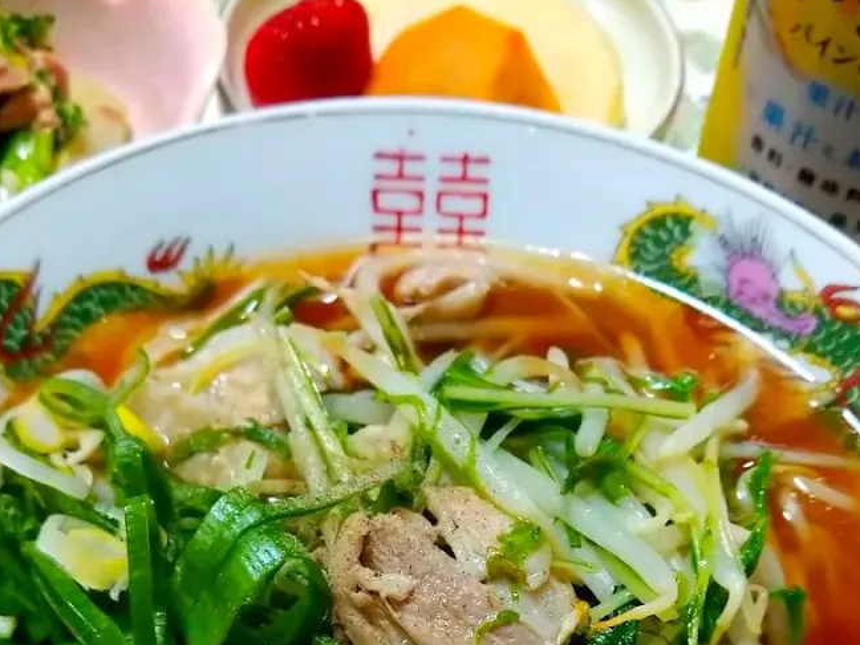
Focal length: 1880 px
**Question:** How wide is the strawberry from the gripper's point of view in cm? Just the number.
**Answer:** 2.5

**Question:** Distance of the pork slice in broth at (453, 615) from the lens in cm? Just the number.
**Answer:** 26.6

